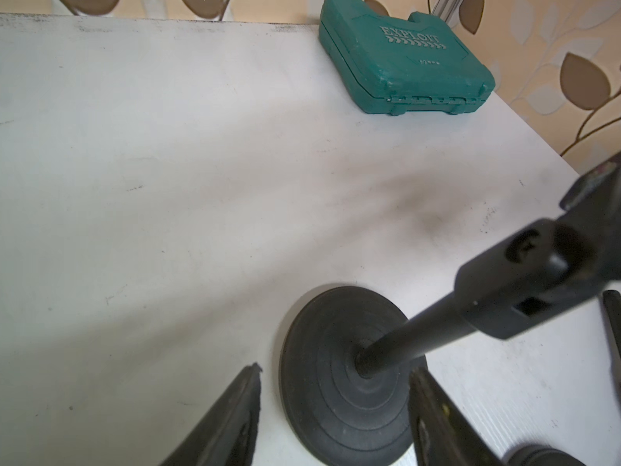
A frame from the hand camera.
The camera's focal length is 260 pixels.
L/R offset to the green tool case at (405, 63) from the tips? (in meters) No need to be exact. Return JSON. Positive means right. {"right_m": 0.09}
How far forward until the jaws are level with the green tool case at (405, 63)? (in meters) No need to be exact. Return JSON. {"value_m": 0.34}
